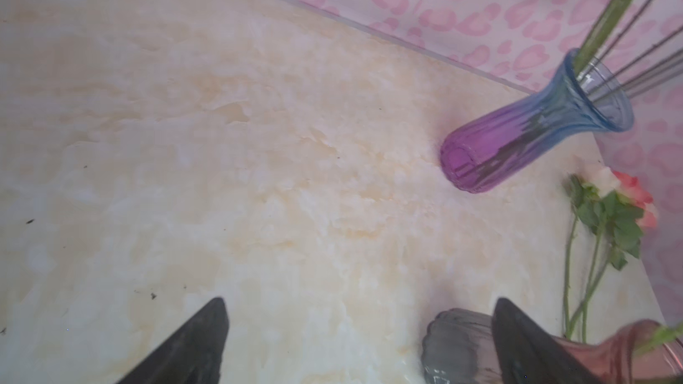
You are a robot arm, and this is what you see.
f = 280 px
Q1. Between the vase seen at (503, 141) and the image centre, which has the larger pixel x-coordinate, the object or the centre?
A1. The object

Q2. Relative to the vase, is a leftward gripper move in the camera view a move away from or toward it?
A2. Away from

